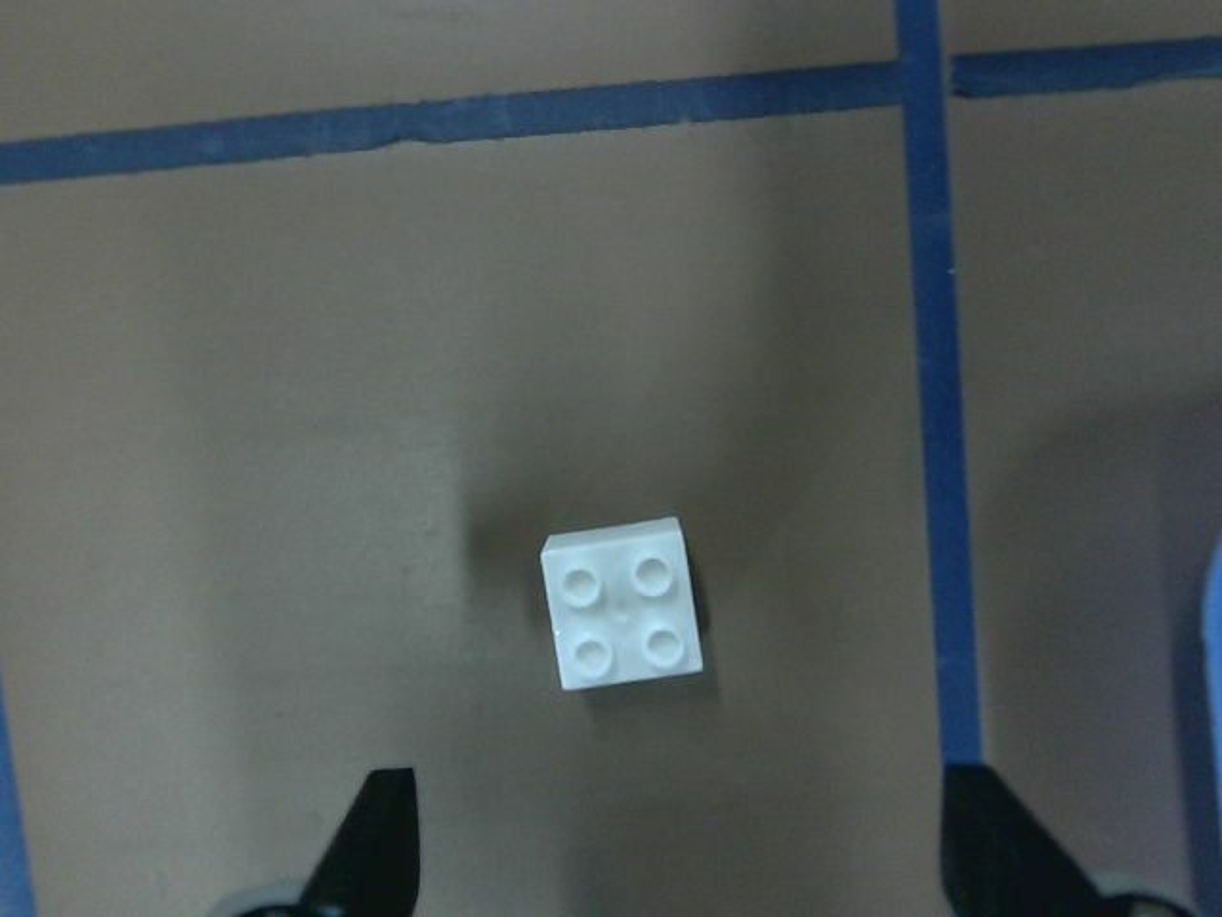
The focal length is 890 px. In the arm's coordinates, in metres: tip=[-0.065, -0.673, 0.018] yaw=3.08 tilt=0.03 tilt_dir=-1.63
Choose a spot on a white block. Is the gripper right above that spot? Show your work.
White block: pixel (617, 581)
Where the gripper would land: (672, 702)
Gap right in the picture ~ -0.012 m
Gap up in the picture ~ 0.030 m
Picture right, in the arm's axes = (cos(yaw), sin(yaw)) = (cos(3.08), sin(3.08)) = (-0.998, 0.062)
Picture up, in the arm's axes = (-sin(yaw), cos(yaw)) = (-0.062, -0.998)
Move = gap right * picture right + gap up * picture up = -0.012 * (-0.998, 0.062) + 0.030 * (-0.062, -0.998) = (0.010, -0.031) m
Goal = tip + move = (-0.065, -0.673) + (0.010, -0.031) = (-0.055, -0.704) m
Distance to move = sqrt(0.010**2 + (-0.031)**2) = 0.033 m
Lined up (within 0.02 m)? 0.033 >= 0.02, so no
